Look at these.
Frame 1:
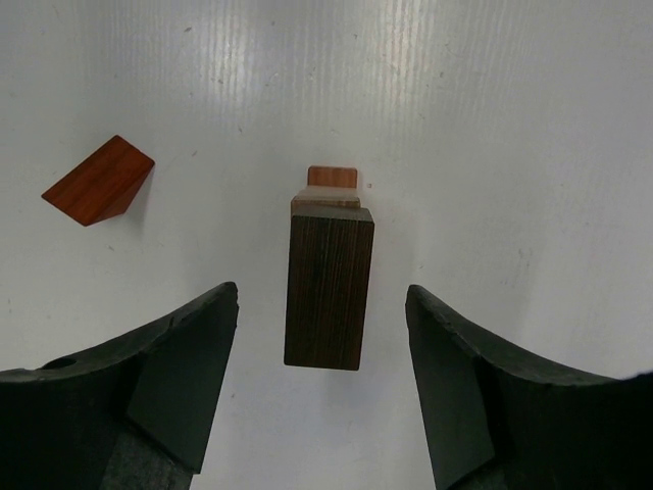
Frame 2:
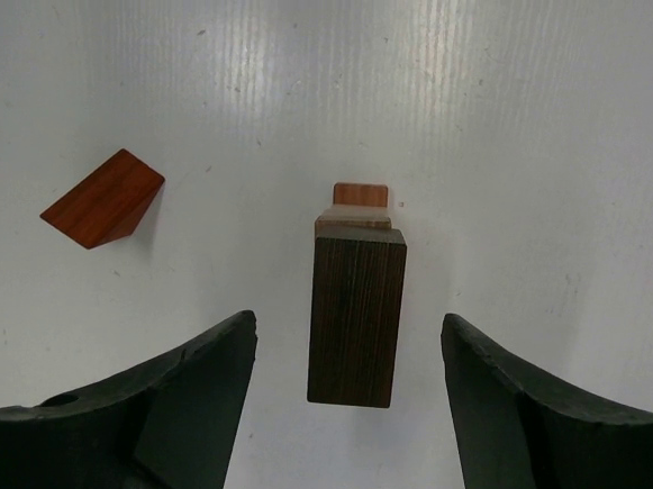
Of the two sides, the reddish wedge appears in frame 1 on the left.
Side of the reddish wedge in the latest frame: left.
